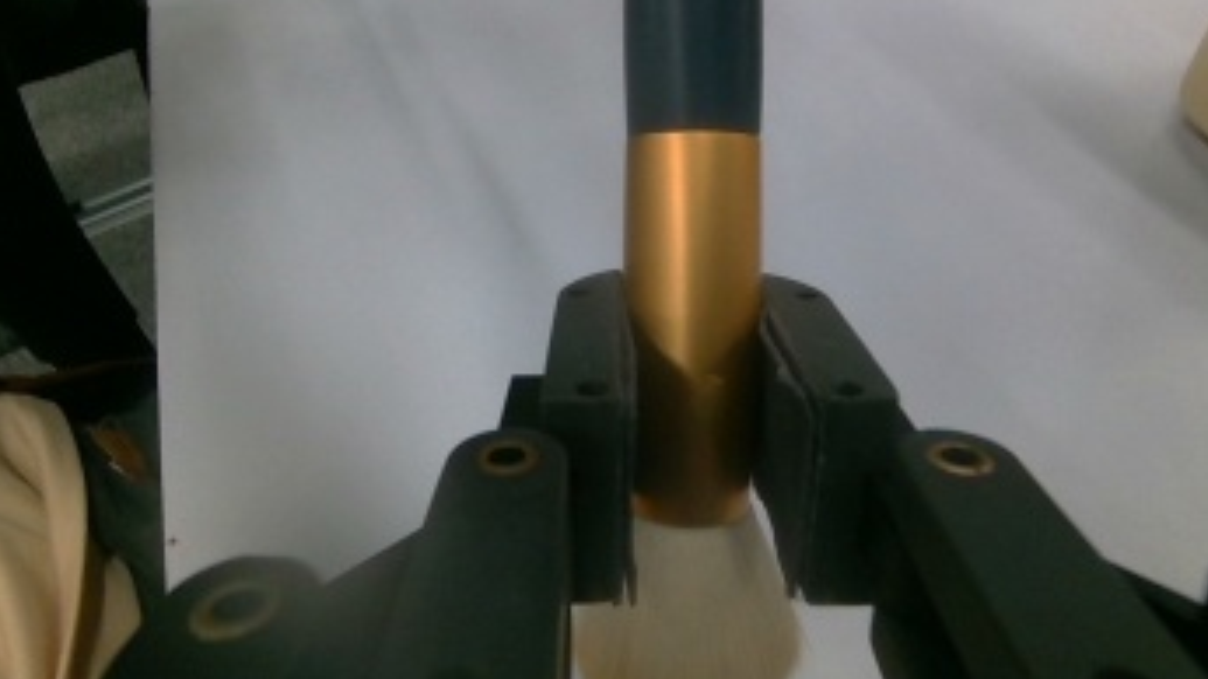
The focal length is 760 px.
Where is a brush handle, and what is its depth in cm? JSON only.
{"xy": [695, 19], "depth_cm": 7.2}
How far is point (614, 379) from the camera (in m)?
0.068
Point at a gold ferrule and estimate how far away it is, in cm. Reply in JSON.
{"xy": [695, 292], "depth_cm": 7.6}
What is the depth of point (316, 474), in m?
0.206
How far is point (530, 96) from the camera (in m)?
0.285
